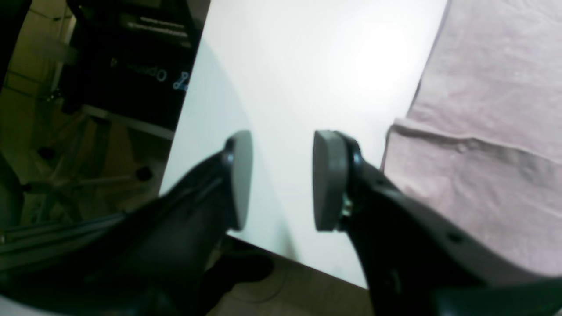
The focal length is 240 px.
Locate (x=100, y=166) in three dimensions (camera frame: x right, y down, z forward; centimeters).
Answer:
(-101.9, 3.6, 130.4)

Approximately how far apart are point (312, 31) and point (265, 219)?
20.1 cm

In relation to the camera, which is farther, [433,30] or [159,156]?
[159,156]

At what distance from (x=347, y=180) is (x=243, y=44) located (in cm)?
23.7

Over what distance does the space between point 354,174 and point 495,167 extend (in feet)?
0.627

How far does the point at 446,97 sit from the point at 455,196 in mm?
88

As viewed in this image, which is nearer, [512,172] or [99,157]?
[512,172]

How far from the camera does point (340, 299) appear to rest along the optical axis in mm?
923

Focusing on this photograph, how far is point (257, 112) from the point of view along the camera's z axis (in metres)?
0.257

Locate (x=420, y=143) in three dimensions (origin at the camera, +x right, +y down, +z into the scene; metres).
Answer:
(0.122, -0.016, 0.215)

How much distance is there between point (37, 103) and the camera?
59.39 inches

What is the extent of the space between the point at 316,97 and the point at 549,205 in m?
0.216

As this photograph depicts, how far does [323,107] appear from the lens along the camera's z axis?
239mm

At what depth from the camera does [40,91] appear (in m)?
1.500

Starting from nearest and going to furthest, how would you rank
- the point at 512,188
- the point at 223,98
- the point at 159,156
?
the point at 512,188 → the point at 223,98 → the point at 159,156

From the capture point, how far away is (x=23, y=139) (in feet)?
4.904

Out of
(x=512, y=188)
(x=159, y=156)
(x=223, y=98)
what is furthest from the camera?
(x=159, y=156)

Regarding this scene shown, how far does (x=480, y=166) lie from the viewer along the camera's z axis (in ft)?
0.666

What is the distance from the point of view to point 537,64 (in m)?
0.196

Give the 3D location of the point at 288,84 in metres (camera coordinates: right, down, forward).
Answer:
(0.003, -0.079, 0.251)

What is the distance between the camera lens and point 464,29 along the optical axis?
21.3cm

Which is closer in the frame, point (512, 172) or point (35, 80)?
point (512, 172)

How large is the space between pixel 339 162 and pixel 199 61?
25.7cm
